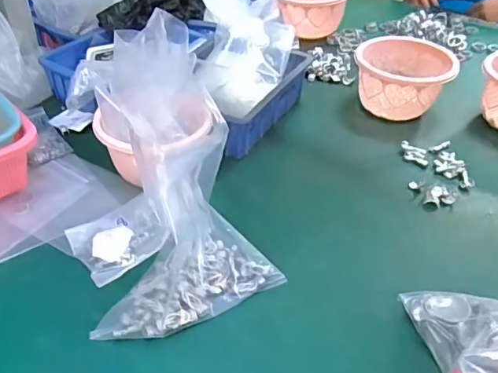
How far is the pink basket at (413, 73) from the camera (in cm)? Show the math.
Endpoints: (355, 62), (459, 62)
Physical size: about 16.8 cm
Apparent size = 459 - 355 = 104 px
Focal length: about 480 px
Distance = focal length * physical size / apparent size = 480 * 16.8 / 104 = 77.5 cm
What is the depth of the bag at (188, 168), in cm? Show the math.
Endpoints: (119, 33), (224, 313)
Physical size: about 34.9 cm
Apparent size = sqrt((224 - 119)^2 + (313 - 33)^2) = 299 px
Distance = focal length * physical size / apparent size = 480 * 34.9 / 299 = 56.0 cm
